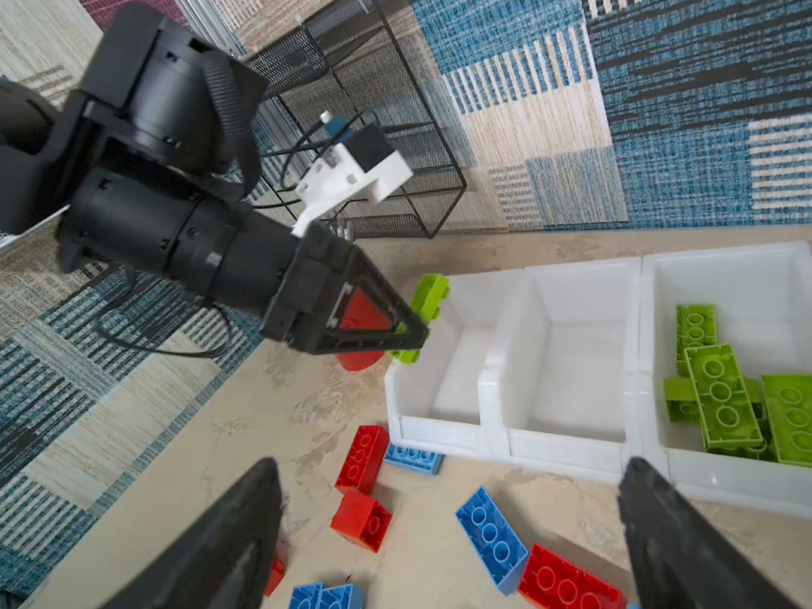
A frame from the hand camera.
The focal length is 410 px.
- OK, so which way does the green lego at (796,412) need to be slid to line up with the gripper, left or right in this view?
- Left
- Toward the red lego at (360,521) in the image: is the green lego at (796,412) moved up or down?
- Down
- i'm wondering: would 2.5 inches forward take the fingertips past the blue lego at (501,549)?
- Nope
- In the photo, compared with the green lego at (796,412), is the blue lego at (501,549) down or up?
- Down
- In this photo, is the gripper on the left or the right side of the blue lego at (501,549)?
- Left
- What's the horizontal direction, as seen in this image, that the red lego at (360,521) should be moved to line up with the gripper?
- Right
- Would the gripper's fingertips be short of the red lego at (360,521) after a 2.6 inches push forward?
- Yep
